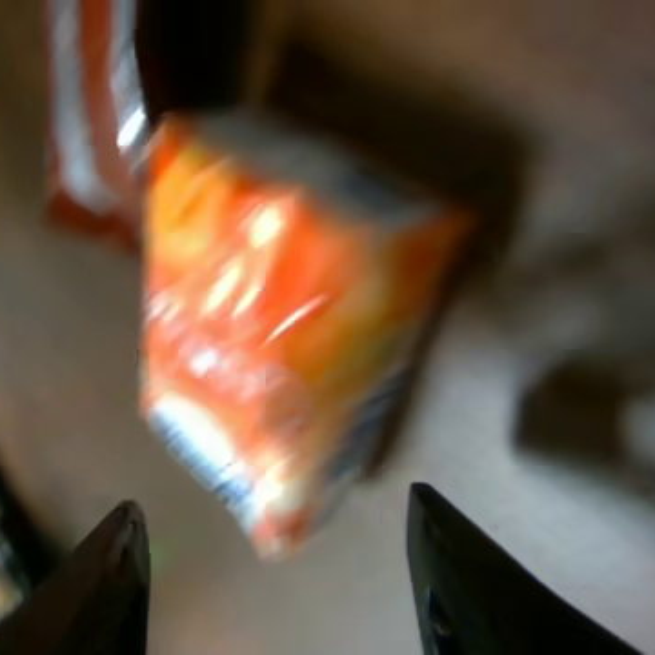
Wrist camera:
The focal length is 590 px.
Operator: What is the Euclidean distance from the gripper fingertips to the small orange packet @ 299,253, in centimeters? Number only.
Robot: 4.7
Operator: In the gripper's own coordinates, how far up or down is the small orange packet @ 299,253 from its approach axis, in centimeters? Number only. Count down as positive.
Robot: -4.6
